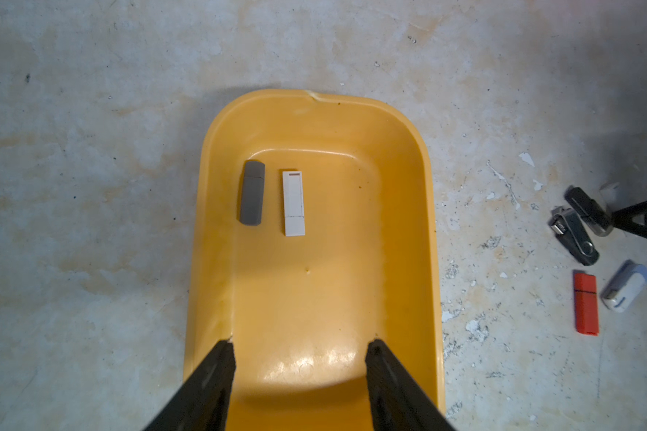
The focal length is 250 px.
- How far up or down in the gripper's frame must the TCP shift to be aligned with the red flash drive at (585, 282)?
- 8.3 cm down
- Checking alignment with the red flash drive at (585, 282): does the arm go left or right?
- right
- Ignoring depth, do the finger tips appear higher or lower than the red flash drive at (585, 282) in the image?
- lower
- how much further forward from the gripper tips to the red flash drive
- roughly 12.9 cm
